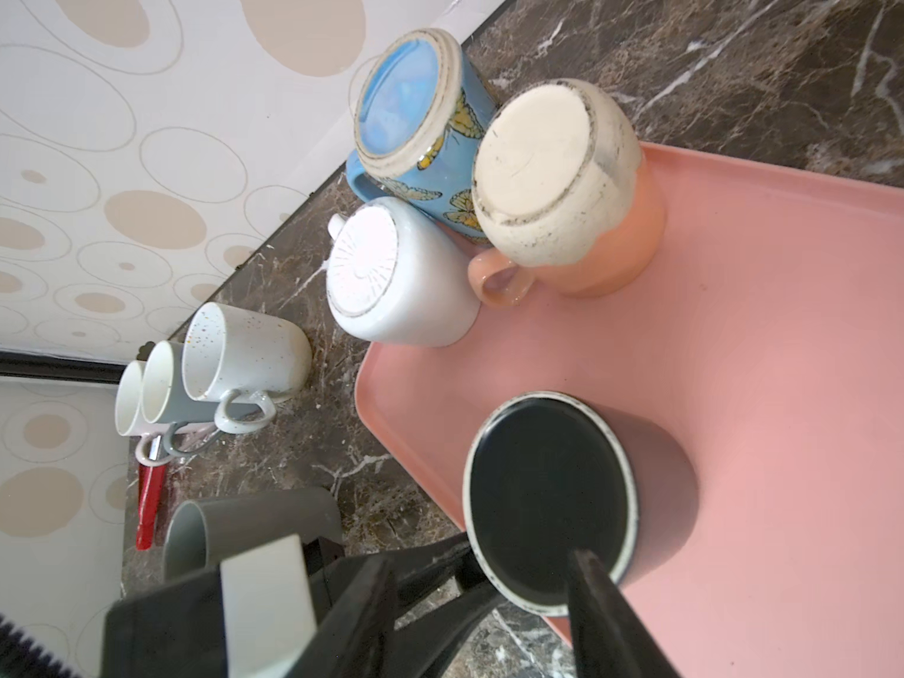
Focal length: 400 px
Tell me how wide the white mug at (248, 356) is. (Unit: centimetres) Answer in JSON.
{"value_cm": 12.0}
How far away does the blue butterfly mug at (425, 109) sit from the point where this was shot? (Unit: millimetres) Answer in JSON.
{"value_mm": 211}
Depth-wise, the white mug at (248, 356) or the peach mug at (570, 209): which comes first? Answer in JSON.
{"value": "peach mug"}
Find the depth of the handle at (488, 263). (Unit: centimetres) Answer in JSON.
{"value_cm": 24.7}
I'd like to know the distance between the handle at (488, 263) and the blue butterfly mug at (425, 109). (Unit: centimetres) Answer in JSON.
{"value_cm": 8.6}
